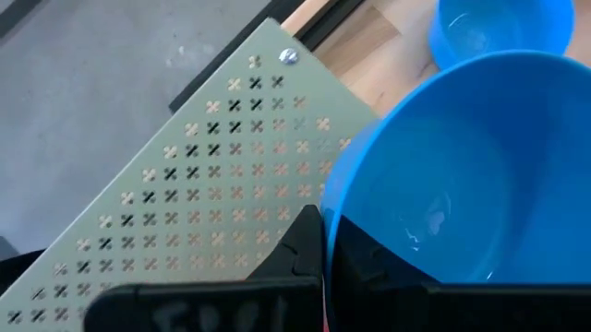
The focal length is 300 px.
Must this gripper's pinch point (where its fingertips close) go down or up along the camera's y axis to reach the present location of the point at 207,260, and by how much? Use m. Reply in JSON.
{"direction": "down", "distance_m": 0.028}

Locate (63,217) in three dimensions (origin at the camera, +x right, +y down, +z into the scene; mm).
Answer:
(-882, 181, 1110)

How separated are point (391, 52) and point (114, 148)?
114.4 centimetres

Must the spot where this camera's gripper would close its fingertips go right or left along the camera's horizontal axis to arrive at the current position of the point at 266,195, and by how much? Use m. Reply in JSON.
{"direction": "left", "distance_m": 0.027}

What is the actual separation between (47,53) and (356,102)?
1493 mm

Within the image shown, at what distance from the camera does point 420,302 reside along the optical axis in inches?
1.59

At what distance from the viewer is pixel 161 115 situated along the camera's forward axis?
3.712 ft

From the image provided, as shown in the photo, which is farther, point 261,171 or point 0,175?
point 0,175

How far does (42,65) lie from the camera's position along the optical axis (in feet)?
3.814

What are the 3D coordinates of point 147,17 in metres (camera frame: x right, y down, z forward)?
(-0.597, -0.599, 1.171)

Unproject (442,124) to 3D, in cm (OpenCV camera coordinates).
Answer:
(6.1, -1.9, 12.6)

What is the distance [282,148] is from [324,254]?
3.25 inches

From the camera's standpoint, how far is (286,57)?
0.528 ft

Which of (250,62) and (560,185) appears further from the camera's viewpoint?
(250,62)

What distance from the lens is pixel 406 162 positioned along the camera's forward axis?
130 mm

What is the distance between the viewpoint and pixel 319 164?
0.521 ft

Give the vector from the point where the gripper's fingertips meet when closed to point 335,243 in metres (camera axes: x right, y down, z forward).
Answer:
(0.000, 0.001, -0.030)

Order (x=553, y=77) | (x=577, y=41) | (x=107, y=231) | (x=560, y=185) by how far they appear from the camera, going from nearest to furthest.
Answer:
1. (x=553, y=77)
2. (x=560, y=185)
3. (x=107, y=231)
4. (x=577, y=41)

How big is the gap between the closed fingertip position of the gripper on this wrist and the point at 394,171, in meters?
0.041

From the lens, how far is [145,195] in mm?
154

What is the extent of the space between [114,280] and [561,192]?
211mm

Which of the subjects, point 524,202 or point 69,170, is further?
point 69,170

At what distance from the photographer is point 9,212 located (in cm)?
111.8

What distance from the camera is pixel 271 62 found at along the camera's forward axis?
16.1 centimetres

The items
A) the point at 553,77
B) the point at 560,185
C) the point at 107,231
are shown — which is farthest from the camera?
the point at 107,231

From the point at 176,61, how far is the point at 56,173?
0.626 m

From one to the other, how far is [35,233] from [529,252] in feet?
4.845
